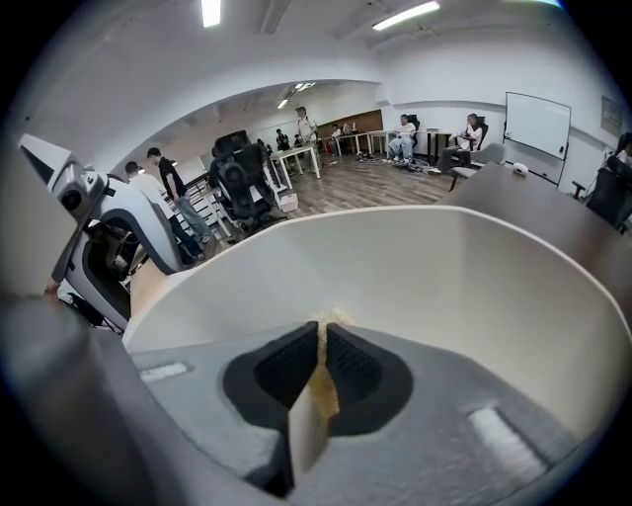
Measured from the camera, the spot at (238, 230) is 228.1 centimetres away.
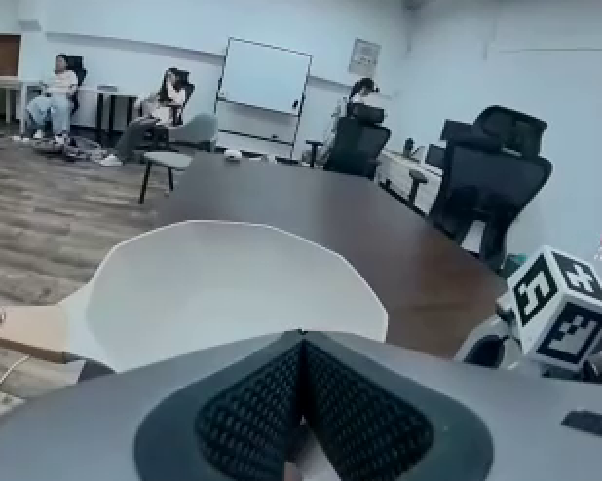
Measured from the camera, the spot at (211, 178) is 89.7 centimetres away.
